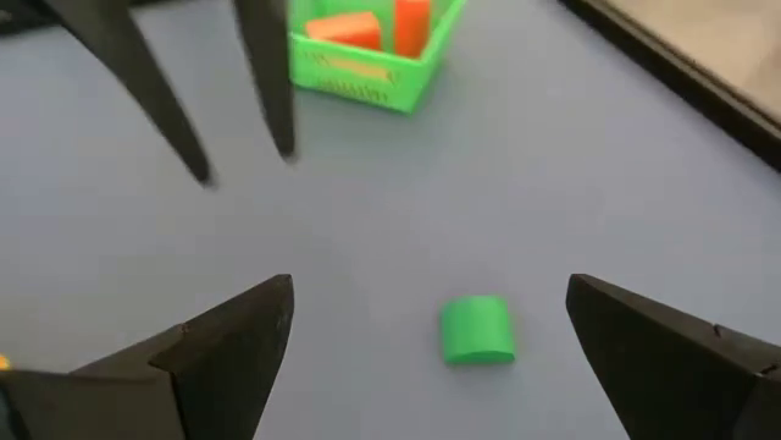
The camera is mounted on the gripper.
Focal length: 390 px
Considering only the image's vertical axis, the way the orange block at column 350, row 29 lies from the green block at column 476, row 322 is up.
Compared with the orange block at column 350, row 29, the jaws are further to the right in the image.
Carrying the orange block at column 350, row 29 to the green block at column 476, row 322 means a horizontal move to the right in the frame.
